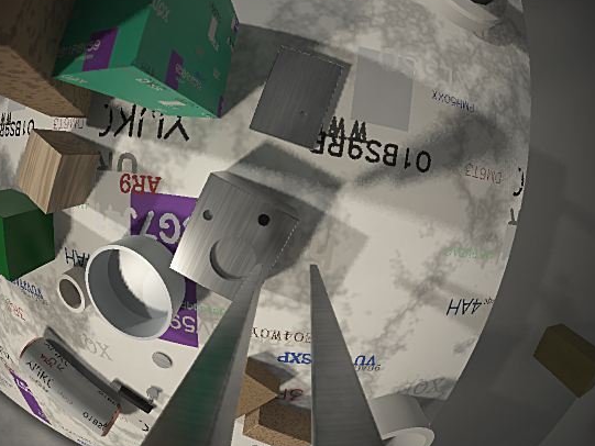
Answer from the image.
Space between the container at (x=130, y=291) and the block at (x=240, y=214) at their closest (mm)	11
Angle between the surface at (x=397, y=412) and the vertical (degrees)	0
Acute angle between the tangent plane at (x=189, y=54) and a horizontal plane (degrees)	90
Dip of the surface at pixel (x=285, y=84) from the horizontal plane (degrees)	0
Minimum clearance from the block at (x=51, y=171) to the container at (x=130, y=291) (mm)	45
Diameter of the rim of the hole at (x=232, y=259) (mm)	28
